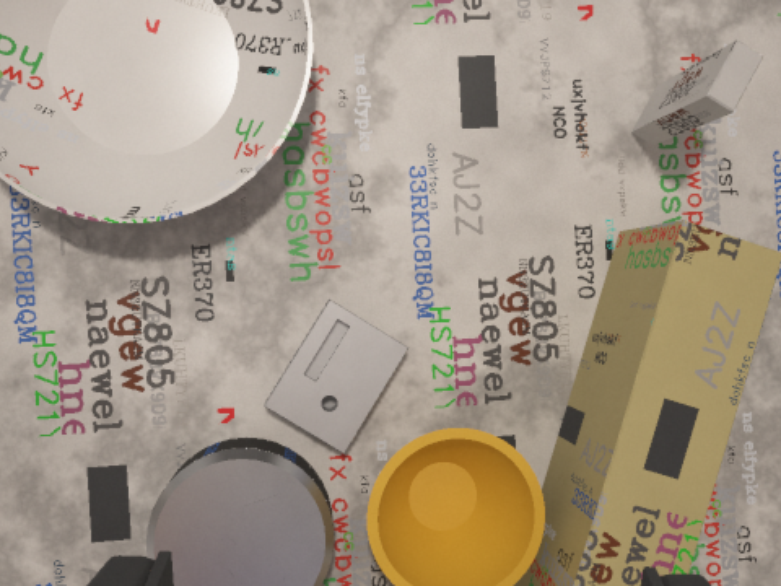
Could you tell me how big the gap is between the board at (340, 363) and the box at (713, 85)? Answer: Around 161 millimeters
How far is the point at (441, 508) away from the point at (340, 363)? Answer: Around 92 millimeters
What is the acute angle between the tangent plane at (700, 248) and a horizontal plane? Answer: Around 0 deg
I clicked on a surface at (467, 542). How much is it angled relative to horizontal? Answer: Around 58 deg
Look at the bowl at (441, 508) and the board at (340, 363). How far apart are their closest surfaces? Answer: Around 23 millimeters
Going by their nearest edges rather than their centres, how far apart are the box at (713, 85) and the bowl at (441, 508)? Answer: Around 169 millimeters
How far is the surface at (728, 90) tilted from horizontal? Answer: Around 0 deg
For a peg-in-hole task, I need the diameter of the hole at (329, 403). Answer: Around 8 millimeters
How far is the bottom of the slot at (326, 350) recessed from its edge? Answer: Around 5 millimeters
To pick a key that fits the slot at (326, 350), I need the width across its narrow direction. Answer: Around 7 millimeters
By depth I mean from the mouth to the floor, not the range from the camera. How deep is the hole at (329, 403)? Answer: Around 13 millimeters
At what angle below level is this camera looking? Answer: Around 84 deg
